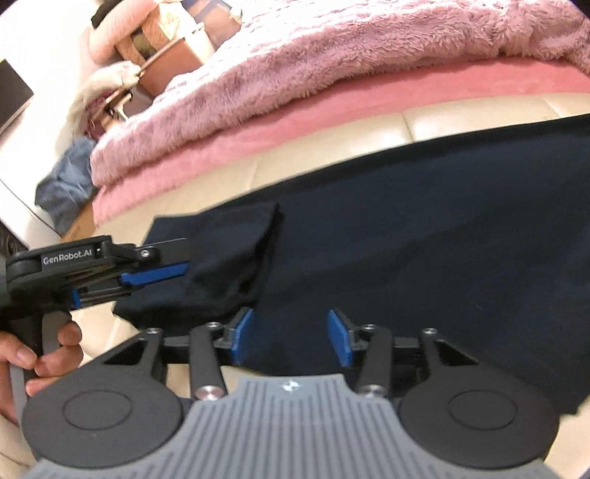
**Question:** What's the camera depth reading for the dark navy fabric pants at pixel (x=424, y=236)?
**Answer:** around 17.9 cm

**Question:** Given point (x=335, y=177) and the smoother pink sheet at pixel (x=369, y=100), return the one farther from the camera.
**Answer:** the smoother pink sheet at pixel (x=369, y=100)

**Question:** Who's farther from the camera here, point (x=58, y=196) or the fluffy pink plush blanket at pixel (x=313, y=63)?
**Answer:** point (x=58, y=196)

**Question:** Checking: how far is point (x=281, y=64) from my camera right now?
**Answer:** around 34.5 cm

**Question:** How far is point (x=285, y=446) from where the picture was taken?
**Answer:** around 4.0 cm

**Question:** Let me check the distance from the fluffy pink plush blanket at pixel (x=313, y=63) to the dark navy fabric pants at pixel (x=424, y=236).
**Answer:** around 29.8 cm

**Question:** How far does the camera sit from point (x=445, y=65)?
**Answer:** around 27.7 cm

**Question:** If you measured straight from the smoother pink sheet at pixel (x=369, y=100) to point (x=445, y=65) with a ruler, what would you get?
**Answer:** around 13.3 cm

